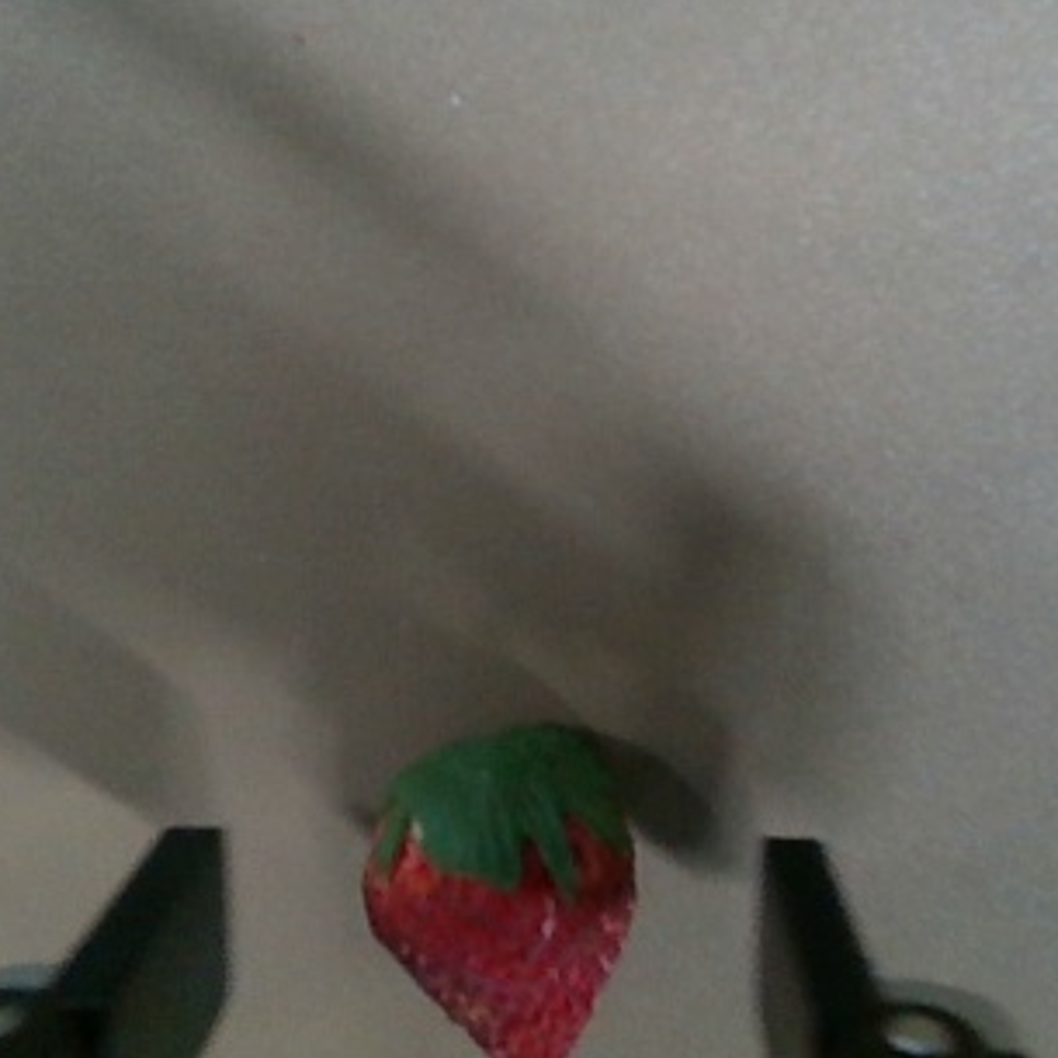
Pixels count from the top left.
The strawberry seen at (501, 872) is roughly 31 millimeters across.
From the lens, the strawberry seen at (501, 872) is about 149 millimeters away.
